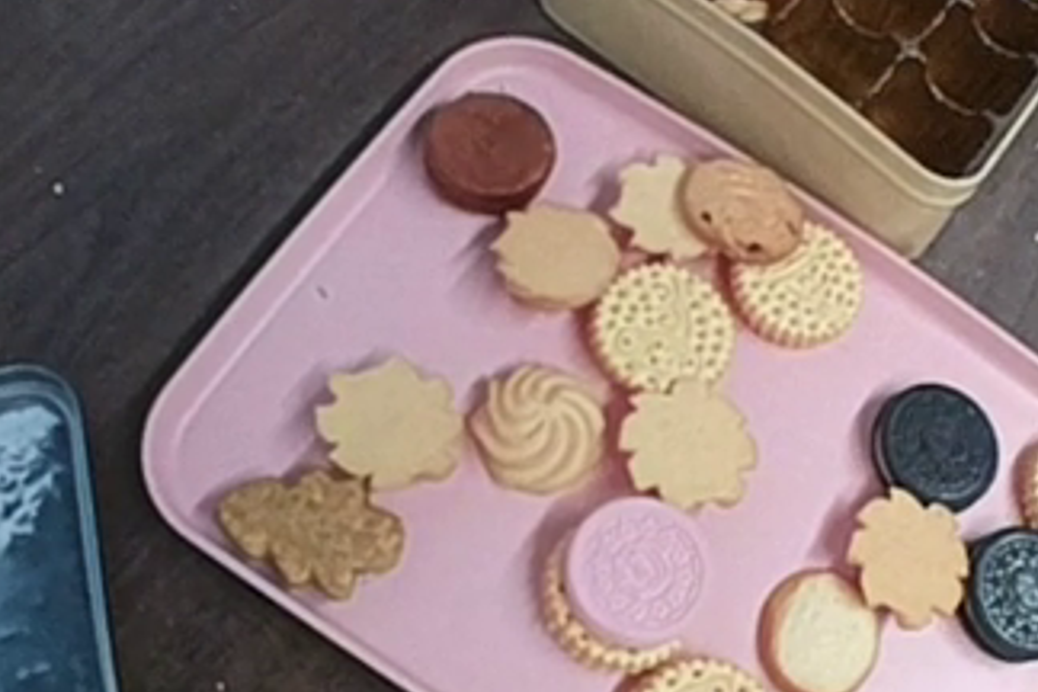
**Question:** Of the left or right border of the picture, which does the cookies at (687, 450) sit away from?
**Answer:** left

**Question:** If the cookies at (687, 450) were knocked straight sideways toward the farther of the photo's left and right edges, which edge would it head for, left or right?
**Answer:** left

